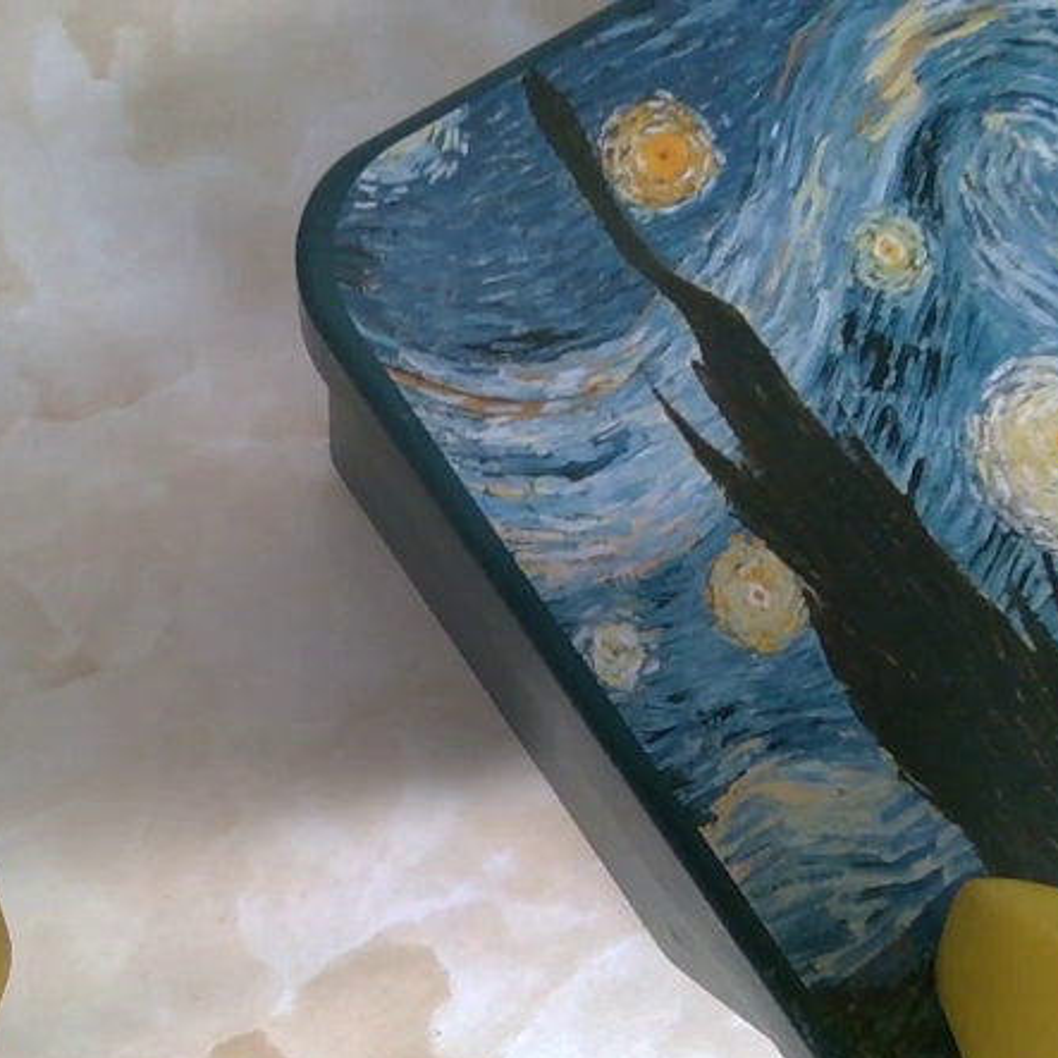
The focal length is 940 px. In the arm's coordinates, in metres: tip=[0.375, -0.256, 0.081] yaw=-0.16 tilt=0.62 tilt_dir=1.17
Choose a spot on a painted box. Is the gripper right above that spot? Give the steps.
Painted box: pixel (777, 347)
Where the gripper would land: (406, 839)
Gap right in the image ≈ 0.030 m
Gap up in the image ≈ 0.060 m
Image right, in the arm's axes = (cos(yaw), sin(yaw)) = (cos(-0.16), sin(-0.16)) = (0.987, -0.159)
Image up, in the arm's axes = (-sin(yaw), cos(yaw)) = (0.159, 0.987)
Move = gap right · image right + gap up · image up = 0.030 · (0.987, -0.159) + 0.060 · (0.159, 0.987) = (0.039, 0.054) m
Target = tip + move = (0.375, -0.256) + (0.039, 0.054) = (0.414, -0.202) m
Distance to move = √(0.039² + 0.054²) = 0.067 m
Lined up (within 0.02 m)? 0.067 ≥ 0.02, so no
